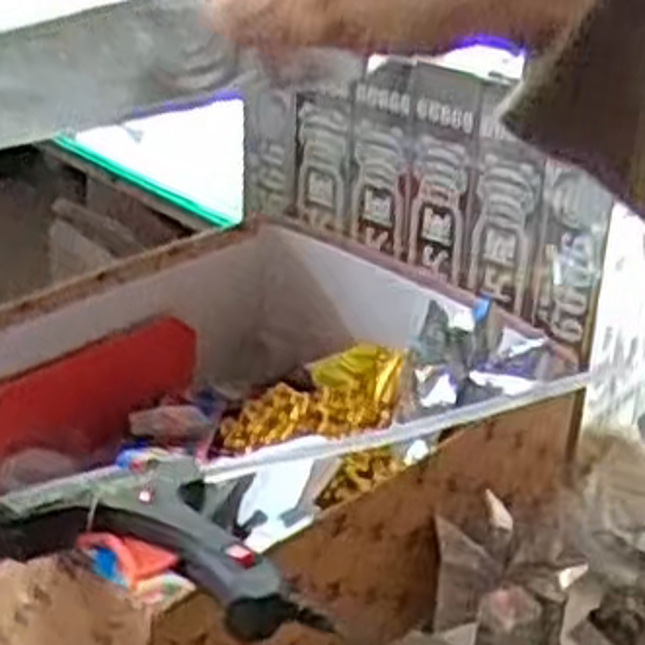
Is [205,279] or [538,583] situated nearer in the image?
[538,583]

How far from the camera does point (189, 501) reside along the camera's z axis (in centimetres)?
54.2

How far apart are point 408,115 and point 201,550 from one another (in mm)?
339

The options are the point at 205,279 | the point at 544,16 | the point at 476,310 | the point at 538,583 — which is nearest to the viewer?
the point at 544,16

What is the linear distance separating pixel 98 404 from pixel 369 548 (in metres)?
0.24

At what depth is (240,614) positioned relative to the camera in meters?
0.51

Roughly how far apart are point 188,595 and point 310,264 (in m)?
0.34

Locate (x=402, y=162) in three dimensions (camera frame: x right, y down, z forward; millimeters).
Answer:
(48, -95, 783)

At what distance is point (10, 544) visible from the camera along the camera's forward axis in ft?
1.72

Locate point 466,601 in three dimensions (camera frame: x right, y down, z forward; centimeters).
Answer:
(7.3, 14.1, 66.5)

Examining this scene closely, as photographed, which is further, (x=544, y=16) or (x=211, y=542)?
(x=211, y=542)

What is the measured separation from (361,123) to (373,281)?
0.327ft

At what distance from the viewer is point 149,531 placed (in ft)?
1.74

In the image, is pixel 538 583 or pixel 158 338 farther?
pixel 158 338

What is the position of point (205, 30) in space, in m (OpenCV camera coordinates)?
(-0.038, -0.095, 0.423)

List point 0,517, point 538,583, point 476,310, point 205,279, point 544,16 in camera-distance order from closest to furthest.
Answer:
point 544,16 < point 0,517 < point 538,583 < point 476,310 < point 205,279

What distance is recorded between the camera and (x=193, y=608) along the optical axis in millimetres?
524

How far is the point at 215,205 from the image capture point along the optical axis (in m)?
1.12

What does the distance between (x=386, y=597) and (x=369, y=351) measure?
0.18 metres

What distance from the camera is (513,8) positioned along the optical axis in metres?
0.39

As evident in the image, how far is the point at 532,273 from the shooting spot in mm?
762

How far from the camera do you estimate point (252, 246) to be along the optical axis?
824 millimetres

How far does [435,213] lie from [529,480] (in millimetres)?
173
